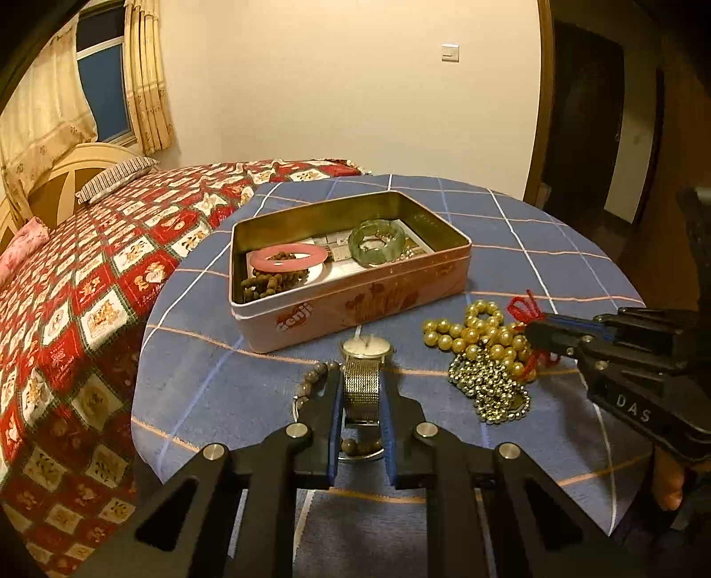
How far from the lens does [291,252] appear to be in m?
0.29

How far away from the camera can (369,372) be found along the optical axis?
0.12 metres

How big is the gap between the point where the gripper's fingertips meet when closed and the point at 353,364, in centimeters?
0.7

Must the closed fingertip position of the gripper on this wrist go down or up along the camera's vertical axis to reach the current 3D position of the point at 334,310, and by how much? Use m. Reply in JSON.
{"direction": "up", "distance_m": 0.032}

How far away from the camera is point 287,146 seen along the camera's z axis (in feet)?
5.44

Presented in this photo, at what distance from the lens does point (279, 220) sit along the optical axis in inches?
11.40

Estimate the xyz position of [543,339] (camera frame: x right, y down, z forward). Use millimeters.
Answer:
(116, 21, 142)

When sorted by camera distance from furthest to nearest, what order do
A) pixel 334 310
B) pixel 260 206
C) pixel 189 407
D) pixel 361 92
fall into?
pixel 361 92 > pixel 260 206 > pixel 334 310 > pixel 189 407

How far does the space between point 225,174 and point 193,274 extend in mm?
550

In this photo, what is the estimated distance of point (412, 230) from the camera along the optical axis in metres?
0.32

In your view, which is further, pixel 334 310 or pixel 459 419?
pixel 334 310

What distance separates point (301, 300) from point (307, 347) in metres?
0.04

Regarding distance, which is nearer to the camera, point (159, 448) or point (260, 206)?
point (159, 448)

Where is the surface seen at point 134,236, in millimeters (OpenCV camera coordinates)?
(-422, -132, 375)

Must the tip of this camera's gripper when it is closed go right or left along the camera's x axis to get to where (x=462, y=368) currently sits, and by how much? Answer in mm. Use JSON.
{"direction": "right", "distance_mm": 70}

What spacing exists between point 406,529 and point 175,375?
18.3 cm

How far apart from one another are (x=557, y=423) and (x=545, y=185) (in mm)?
2102

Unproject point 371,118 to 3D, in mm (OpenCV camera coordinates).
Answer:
(73, -1053, 1273)

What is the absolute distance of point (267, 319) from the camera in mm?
181

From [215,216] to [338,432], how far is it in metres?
0.44

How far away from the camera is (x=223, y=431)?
0.454ft

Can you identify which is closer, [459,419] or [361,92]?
[459,419]

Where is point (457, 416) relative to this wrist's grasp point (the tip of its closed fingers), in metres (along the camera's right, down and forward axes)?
(0.062, 0.034, 0.023)

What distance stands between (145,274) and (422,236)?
0.38 metres

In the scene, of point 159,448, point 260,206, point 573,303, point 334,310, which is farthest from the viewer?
point 260,206

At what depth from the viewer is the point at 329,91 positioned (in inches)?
49.34

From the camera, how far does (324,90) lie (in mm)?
1259
